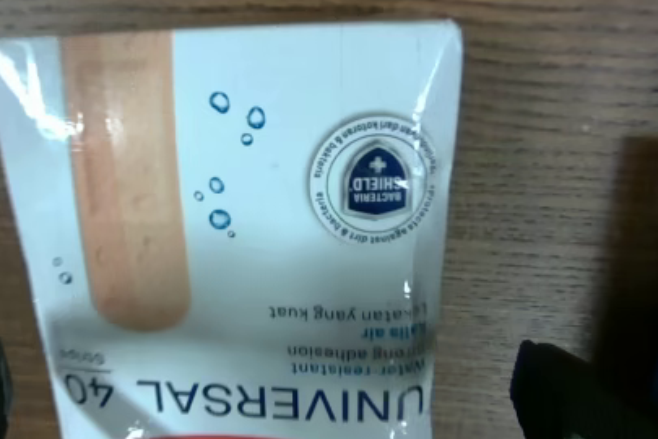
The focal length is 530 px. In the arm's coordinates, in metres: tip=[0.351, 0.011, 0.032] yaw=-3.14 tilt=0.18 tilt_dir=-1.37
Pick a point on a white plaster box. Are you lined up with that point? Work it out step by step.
White plaster box: pixel (246, 207)
Where the gripper would land: (274, 355)
Offset right in the picture ≈ -0.005 m
Offset up in the picture ≈ 0.029 m
Picture right, in the arm's axes = (cos(yaw), sin(yaw)) = (cos(-3.14), sin(-3.14)) = (-1.000, -0.002)
Picture up, in the arm's axes = (-sin(yaw), cos(yaw)) = (0.002, -1.000)
Move = offset right × picture right + offset up × picture up = -0.005 × (-1.000, -0.002) + 0.029 × (0.002, -1.000) = (0.005, -0.029) m
Target = tip + move = (0.351, 0.011) + (0.005, -0.029) = (0.356, -0.018) m
Distance to move = √(0.005² + (-0.029)²) = 0.029 m
Lined up (within 0.02 m)? 0.029 ≥ 0.02, so no
